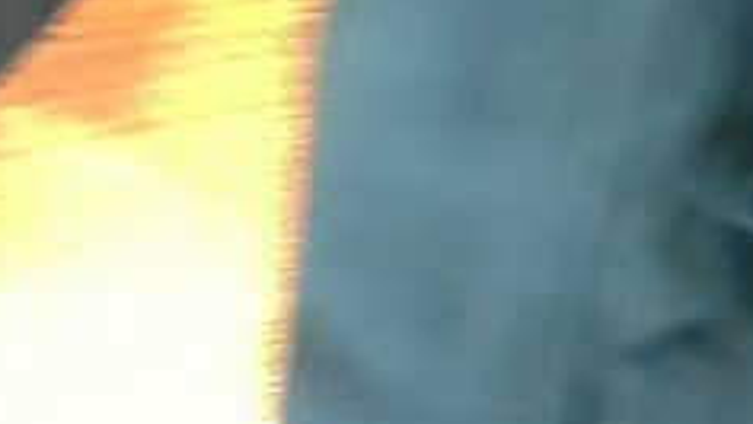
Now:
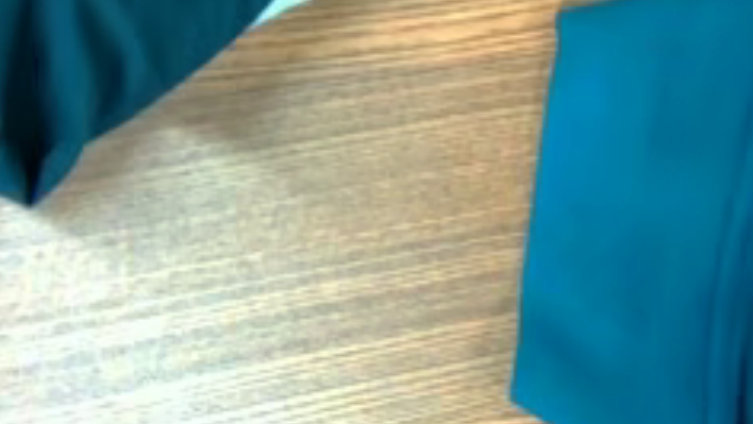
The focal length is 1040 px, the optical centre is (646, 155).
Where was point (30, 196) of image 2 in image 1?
out of view
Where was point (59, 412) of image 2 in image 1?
out of view
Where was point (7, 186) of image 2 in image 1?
out of view
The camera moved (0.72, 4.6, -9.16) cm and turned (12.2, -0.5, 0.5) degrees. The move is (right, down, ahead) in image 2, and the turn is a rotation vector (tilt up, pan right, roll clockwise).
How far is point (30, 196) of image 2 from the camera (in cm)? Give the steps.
Match in image 1: out of view, so can't triangulate
Estimated depth ≈ 23.1 cm
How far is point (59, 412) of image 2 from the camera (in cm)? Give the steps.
Match in image 1: out of view, so can't triangulate
Estimated depth ≈ 31.6 cm
